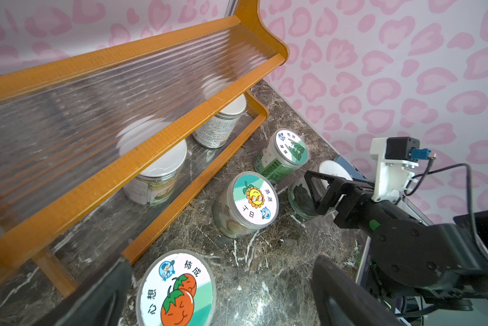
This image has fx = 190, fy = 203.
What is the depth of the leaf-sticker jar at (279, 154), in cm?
35.1
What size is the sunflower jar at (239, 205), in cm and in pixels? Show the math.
True size: about 11.3 cm
Opposite edges: (213, 217), (275, 190)
Apparent size = sqrt((275 - 213)^2 + (217 - 190)^2) = 68 px
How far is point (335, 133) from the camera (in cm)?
65.0
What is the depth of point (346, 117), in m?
0.61
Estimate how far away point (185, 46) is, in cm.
29.8
